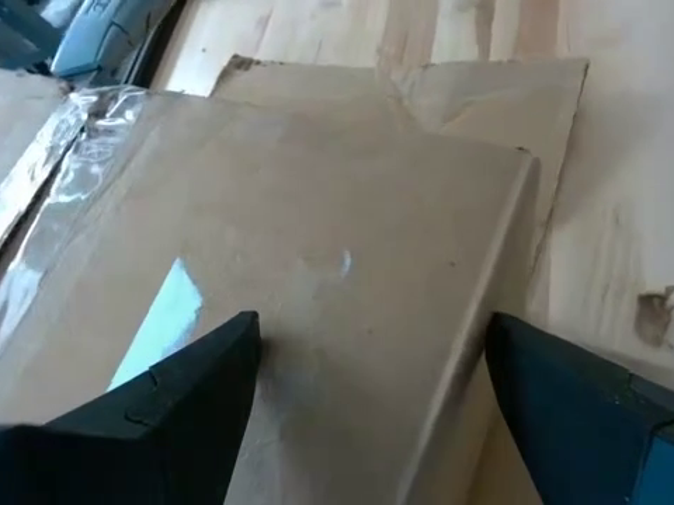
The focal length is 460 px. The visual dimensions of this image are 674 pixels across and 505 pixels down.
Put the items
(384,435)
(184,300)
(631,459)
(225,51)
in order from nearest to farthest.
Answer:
(631,459)
(384,435)
(184,300)
(225,51)

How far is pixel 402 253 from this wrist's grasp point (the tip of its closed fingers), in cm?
2.1

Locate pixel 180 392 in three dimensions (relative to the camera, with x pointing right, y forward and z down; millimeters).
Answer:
(-23, 66, 21)

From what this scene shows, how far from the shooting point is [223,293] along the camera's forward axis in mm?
122

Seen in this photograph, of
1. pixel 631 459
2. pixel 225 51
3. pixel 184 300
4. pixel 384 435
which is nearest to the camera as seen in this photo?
pixel 631 459

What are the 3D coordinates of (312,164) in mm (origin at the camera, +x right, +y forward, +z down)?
(-7, 131, -25)

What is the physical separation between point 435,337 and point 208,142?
0.098 meters

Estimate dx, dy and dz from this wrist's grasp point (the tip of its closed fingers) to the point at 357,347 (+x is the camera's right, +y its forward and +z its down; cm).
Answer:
(-0.4, -0.5, 0.2)

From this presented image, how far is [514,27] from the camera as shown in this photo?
336 millimetres

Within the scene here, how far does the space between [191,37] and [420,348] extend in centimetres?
52.4

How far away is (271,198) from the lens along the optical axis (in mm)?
130

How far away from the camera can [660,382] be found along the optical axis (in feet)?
0.691

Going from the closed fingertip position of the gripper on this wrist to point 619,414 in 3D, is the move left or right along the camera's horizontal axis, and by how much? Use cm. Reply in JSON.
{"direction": "right", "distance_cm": 3.1}

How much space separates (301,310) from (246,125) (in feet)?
0.223

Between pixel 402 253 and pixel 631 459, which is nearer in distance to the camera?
pixel 631 459

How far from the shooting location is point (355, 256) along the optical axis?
11.4 centimetres

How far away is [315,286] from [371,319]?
17mm

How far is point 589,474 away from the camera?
0.071 m

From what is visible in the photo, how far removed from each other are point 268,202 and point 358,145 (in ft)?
0.099

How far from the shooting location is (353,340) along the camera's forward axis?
0.345 feet

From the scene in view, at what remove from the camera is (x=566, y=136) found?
0.919 ft

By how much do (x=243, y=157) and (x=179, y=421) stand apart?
3.74 inches

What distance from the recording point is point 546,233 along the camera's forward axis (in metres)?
0.260

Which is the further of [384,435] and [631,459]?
[384,435]

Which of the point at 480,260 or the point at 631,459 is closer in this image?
the point at 631,459

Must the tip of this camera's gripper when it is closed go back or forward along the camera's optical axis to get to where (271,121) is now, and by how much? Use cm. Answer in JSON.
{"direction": "forward", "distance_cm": 3.4}

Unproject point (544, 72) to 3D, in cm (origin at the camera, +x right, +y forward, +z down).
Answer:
(13.9, 30.5, -12.1)
